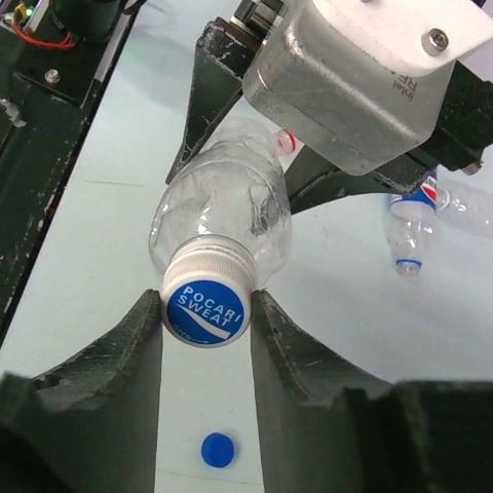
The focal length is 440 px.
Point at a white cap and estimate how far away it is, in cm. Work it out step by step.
Position in the image: (210, 277)
Endpoints: (197, 346), (218, 236)
Apparent span = sqrt((218 - 197)^2 + (346 - 236)^2) = 112 px
Actual span ≈ 3.7 cm
Depth = focal length * actual span / apparent span = 440 * 3.7 / 112 = 14.5 cm
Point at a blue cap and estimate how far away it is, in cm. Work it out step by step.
Position in the image: (219, 447)
Endpoints: (201, 446), (234, 454)
Apparent span = sqrt((234 - 201)^2 + (454 - 446)^2) = 34 px
Actual span ≈ 3.3 cm
Depth = focal length * actual span / apparent span = 440 * 3.3 / 34 = 42.7 cm
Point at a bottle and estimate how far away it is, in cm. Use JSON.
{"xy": [409, 216], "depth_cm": 58.4}
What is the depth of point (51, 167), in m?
0.43
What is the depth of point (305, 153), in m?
0.24
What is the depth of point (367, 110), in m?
0.10
